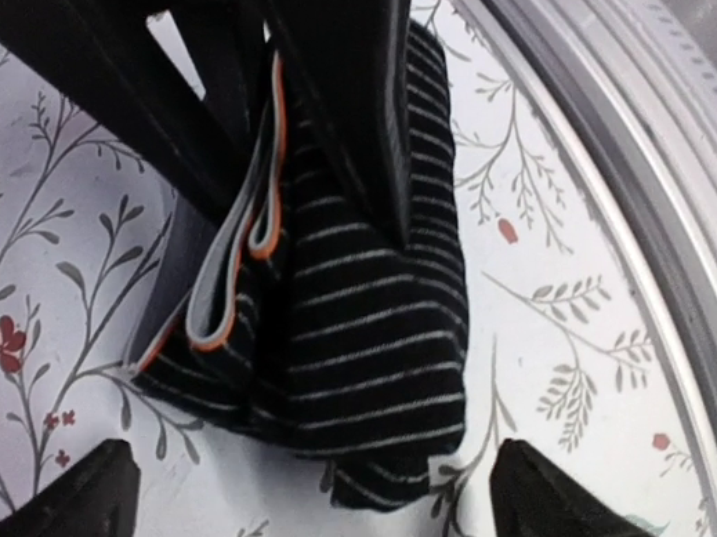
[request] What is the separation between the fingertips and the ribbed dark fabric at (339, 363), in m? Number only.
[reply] 0.04
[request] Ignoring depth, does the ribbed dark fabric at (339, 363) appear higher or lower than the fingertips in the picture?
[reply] higher
